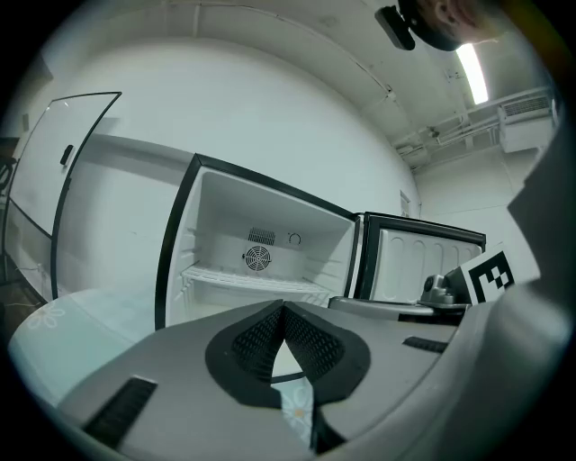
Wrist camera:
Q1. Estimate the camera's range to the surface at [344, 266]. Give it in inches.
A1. approximately 12.8 in

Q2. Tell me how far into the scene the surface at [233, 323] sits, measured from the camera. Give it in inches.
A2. approximately 2.6 in

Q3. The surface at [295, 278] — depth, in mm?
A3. approximately 479 mm

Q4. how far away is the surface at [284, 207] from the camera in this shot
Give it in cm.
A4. approximately 30.6 cm

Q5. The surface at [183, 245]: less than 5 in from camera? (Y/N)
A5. N

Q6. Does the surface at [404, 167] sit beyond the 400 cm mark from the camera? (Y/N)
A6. N

